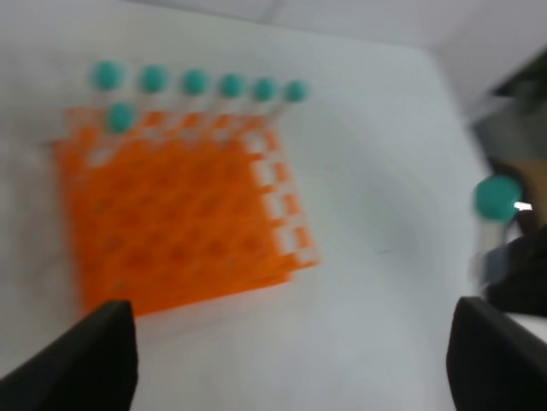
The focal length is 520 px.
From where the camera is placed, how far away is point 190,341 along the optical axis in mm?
416

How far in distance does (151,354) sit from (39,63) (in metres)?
0.259

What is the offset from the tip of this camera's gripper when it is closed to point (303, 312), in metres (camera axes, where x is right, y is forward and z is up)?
(0.021, 0.358, -0.066)

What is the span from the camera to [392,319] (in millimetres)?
530

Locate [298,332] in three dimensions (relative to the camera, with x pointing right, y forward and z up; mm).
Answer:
(19, 470, -112)

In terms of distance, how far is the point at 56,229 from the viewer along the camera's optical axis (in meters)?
0.379

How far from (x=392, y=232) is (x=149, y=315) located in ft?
0.993

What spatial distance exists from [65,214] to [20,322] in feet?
0.278

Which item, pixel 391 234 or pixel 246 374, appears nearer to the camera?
pixel 246 374

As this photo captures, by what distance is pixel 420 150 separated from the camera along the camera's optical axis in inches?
27.59

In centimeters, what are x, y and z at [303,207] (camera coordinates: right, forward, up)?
(2.7, 54.0, 0.1)

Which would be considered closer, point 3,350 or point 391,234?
point 3,350

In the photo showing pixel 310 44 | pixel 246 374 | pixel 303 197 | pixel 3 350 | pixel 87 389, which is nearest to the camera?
pixel 87 389

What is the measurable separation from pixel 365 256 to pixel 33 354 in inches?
13.12

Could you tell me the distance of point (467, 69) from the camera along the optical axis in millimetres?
871

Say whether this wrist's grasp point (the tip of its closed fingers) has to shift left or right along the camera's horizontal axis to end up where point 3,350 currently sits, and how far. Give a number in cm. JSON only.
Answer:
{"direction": "left", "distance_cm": 17.5}

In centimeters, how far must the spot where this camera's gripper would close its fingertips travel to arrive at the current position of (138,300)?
27.1

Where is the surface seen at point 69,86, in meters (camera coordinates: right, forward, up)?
(-0.177, 0.444, 0.104)

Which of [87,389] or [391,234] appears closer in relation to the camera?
[87,389]

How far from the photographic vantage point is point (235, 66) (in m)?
0.580

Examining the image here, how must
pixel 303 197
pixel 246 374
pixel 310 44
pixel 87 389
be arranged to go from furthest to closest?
1. pixel 310 44
2. pixel 303 197
3. pixel 246 374
4. pixel 87 389

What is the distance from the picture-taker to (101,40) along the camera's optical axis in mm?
493

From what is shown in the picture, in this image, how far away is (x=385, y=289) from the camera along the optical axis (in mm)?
544

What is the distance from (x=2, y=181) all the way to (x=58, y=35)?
0.167 meters

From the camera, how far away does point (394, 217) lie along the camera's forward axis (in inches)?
23.90

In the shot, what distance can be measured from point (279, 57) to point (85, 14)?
0.229 m

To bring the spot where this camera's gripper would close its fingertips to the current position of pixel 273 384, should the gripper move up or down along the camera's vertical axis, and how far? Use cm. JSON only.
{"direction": "down", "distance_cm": 11.7}
